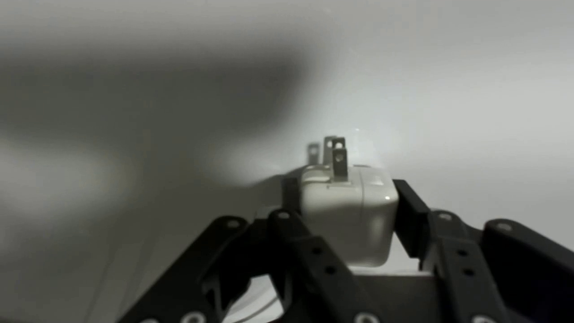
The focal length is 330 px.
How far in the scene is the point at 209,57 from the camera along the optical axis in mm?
141

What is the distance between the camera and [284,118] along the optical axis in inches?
6.27

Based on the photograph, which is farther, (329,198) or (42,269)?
(42,269)

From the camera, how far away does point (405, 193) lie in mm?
149

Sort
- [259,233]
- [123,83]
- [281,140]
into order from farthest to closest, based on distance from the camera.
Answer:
[281,140], [123,83], [259,233]

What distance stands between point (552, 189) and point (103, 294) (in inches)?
11.61

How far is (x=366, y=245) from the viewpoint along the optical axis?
14.9 centimetres

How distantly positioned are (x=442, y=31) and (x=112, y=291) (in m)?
0.247

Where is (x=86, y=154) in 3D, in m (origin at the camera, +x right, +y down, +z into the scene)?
(-0.099, -0.004, 0.162)

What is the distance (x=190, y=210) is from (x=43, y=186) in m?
0.075

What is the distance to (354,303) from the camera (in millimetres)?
74

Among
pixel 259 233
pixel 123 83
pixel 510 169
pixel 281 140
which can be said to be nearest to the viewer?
pixel 259 233

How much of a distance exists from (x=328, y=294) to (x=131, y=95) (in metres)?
0.122

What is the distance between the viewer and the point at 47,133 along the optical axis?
15.4 cm

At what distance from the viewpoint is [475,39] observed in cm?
14.5

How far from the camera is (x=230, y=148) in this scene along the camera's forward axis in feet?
0.545

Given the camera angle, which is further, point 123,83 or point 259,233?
point 123,83

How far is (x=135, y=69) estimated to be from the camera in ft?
0.463

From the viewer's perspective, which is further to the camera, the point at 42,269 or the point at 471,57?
the point at 42,269

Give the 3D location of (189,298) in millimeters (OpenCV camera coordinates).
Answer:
(-25, 34, 83)

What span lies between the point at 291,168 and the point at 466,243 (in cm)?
9.5

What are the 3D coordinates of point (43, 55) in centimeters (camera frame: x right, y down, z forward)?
(-10.0, -4.4, 13.5)

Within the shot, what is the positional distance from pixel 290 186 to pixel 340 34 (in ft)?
0.230
